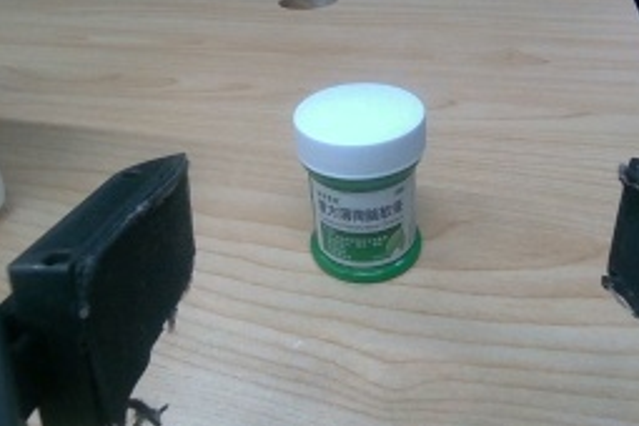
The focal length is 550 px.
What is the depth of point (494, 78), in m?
0.310
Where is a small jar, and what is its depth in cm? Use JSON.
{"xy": [357, 119], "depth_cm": 16.5}
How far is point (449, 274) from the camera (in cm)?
18.4
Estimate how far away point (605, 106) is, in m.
0.277
